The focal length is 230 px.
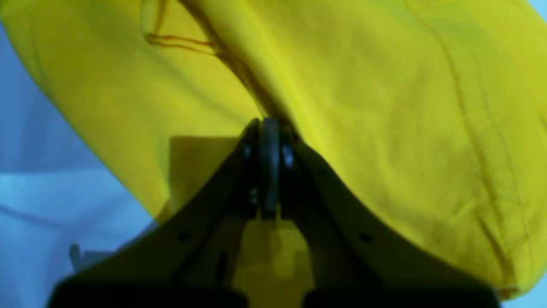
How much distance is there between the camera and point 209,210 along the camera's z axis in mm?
64

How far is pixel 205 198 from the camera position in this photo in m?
0.069

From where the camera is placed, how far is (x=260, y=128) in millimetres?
100

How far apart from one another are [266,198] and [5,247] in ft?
0.468

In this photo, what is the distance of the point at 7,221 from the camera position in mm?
118

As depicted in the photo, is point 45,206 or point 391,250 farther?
point 45,206

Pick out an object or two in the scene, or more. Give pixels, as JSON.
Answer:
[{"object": "T-shirt", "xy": [384, 107]}]

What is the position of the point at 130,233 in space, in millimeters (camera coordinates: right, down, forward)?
(-71, 40, 116)

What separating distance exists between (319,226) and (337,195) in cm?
1.2

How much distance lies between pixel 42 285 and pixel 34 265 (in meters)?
0.012

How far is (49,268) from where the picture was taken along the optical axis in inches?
4.75

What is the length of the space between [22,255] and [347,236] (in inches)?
6.52

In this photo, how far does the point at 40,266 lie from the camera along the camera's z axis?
121mm

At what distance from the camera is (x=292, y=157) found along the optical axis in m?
0.091

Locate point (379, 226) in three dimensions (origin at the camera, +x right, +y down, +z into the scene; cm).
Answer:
(2.8, 1.9, 6.1)

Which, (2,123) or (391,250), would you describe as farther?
(2,123)

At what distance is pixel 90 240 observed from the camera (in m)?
0.118
